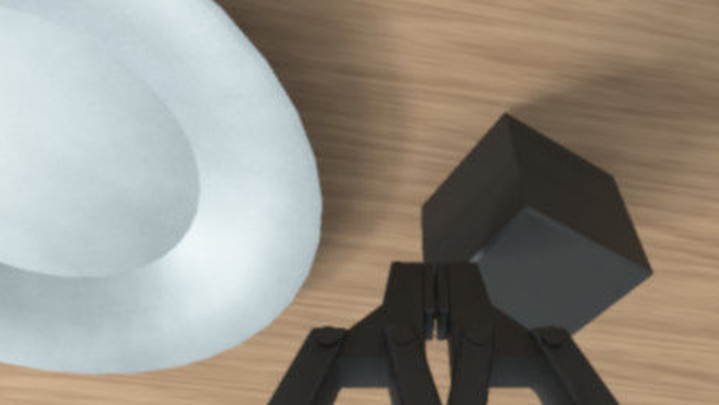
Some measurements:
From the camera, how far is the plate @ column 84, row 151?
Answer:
Approximately 0.189 meters.
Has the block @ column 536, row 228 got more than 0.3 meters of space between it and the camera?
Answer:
No.
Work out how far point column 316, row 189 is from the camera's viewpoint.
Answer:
Close to 0.177 meters.
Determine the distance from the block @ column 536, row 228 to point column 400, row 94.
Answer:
0.055 meters
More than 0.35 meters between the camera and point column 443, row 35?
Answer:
No.
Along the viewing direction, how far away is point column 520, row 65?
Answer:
Point column 520, row 65 sits about 0.167 meters away.
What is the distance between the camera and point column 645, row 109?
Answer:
Estimated at 0.173 meters.
